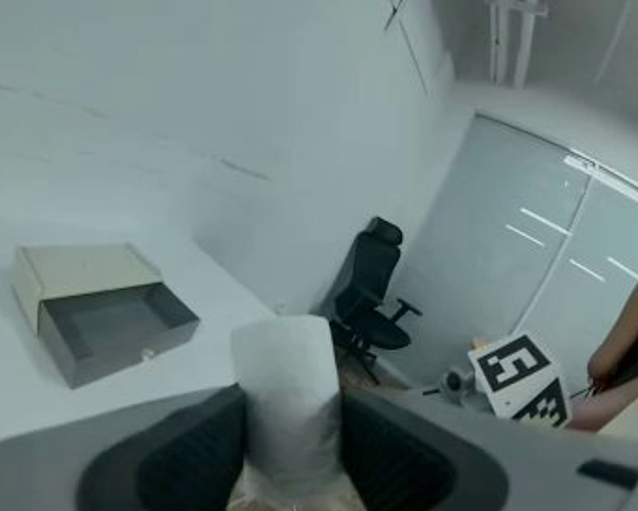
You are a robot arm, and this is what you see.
Q: What's the length of the vector from the white roll at pixel (289, 373) to the spot at pixel (390, 261)? [meters]
A: 2.43
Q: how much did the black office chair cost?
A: Can't tell the chair's price from a photo.
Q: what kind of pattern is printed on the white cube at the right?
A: black and white square marker patterns
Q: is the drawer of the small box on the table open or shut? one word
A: open
Q: When you look at this picture and think about how far things are from the camera, which would you say is nearer, the white roll at pixel (289, 373) or the spot at pixel (427, 83)?
A: white roll at pixel (289, 373)
